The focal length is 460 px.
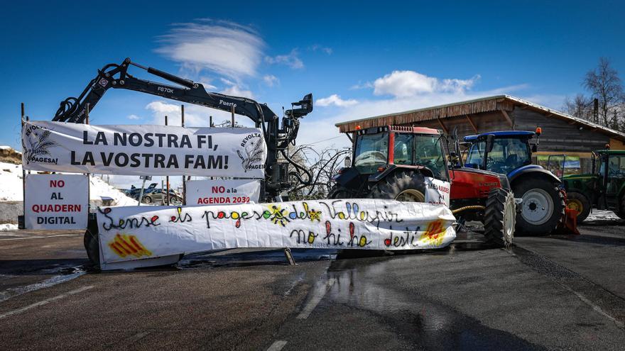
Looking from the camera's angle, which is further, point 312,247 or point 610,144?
point 610,144

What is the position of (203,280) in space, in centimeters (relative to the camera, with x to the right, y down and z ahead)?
(-149, 144, 631)

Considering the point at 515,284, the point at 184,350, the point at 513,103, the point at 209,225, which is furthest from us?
the point at 513,103

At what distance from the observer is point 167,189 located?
8906 mm

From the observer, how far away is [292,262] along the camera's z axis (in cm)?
753

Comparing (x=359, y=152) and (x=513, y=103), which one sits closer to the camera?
(x=359, y=152)

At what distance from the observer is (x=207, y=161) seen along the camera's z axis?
8414 mm

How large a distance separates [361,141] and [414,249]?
2.60 m

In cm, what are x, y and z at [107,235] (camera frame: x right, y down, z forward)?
(-314, 93, 707)

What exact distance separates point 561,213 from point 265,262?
7590 millimetres

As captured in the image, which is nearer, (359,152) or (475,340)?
(475,340)

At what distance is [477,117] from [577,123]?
14.6 feet

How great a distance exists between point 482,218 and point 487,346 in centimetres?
669

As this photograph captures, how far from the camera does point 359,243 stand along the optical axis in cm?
791

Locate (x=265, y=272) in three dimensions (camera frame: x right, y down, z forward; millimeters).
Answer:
(-687, 1437, 6812)

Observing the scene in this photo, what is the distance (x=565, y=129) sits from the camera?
21.6 m

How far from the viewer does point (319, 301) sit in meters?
5.07

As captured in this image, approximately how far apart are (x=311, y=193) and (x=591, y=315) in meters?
11.2

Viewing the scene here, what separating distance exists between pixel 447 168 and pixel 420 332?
6.01m

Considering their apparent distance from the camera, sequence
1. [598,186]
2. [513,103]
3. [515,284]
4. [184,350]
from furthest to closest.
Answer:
[513,103] → [598,186] → [515,284] → [184,350]

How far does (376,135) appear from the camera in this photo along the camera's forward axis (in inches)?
375

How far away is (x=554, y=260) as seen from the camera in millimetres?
7434

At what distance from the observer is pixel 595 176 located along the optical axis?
46.4ft
